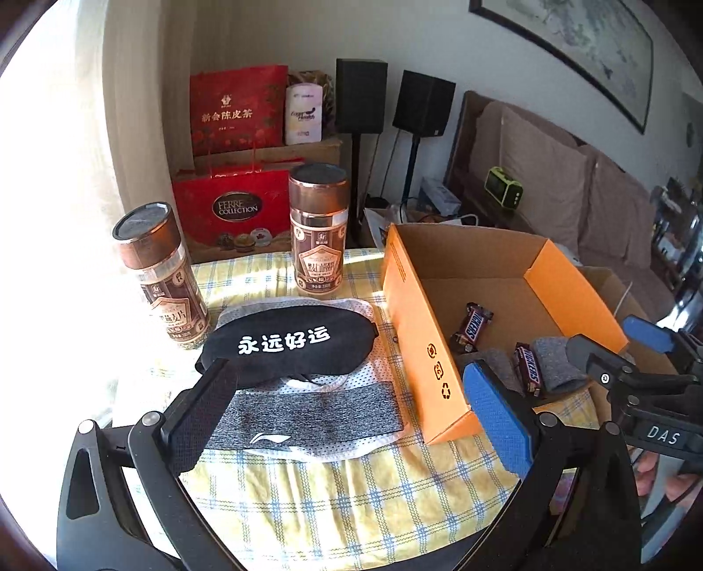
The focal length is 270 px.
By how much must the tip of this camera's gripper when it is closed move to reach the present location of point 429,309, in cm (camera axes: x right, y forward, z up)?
(6.8, 9.3, 1.2)

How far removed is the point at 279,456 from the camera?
7.72 inches

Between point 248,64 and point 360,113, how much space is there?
1.494 feet

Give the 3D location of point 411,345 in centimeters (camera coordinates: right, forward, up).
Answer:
(6.3, 26.5, -6.3)

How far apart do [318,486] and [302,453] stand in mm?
34

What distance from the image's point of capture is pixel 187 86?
15.92 inches

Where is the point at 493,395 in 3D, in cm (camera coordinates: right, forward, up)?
(4.9, 7.8, -3.8)

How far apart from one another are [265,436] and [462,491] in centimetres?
18.7

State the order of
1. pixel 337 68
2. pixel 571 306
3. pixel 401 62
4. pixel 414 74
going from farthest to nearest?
pixel 401 62 → pixel 414 74 → pixel 337 68 → pixel 571 306

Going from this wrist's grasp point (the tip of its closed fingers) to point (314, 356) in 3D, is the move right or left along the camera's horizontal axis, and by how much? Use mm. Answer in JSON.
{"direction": "left", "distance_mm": 34}

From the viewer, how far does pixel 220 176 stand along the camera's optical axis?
0.51m

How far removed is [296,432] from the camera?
0.20 meters

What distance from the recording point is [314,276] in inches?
12.59

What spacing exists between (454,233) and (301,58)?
819 mm

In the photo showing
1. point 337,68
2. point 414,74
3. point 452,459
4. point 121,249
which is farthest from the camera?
point 414,74

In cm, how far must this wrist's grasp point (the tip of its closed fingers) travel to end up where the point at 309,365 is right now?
13.8

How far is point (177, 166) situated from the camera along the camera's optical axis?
0.52 meters

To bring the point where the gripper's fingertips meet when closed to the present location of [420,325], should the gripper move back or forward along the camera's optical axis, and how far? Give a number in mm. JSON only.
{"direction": "forward", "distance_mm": 110}

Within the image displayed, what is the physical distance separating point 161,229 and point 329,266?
0.19 m

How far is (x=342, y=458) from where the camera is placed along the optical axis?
20.0 centimetres

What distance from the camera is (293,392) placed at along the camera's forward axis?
0.24m

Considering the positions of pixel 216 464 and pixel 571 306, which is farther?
pixel 571 306

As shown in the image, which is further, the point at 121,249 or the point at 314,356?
the point at 314,356

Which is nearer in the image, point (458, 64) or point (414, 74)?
point (414, 74)

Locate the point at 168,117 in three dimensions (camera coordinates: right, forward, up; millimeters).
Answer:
(-408, 428, 375)

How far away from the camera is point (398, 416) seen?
0.22 metres

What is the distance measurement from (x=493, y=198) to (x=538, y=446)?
87.3 centimetres
